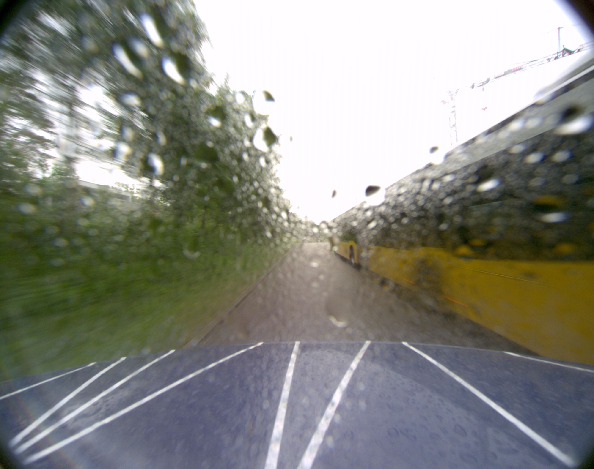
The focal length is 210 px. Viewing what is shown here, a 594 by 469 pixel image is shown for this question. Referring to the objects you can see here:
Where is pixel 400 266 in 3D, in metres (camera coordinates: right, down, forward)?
(2.32, 0.68, 4.76)

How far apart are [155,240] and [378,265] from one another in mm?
8791

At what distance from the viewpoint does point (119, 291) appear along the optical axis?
14.2ft

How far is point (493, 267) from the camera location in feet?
8.08

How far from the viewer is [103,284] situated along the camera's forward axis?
414cm

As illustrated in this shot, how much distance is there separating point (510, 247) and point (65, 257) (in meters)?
8.85

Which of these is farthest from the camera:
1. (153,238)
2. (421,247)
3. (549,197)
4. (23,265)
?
(153,238)

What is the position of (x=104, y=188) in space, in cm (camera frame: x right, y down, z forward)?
(-2062, -513, 2218)

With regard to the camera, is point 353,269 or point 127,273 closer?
point 127,273

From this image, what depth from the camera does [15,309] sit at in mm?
3012

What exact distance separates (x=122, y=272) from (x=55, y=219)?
7.90 ft

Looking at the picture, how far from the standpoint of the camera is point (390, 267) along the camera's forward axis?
17.2 feet

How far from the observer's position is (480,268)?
2.60 meters

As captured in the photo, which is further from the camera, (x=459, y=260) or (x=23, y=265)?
(x=23, y=265)

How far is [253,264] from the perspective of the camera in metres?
11.3

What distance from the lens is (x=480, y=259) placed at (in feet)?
9.13

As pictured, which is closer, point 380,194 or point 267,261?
point 380,194

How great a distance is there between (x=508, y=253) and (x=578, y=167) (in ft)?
6.37

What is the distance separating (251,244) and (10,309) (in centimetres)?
1749

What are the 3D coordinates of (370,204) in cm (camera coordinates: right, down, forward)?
(238, -107, 688)

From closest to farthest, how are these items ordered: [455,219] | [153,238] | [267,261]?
[455,219] < [153,238] < [267,261]

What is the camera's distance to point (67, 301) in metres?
3.43

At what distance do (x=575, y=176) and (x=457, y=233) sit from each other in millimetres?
3040
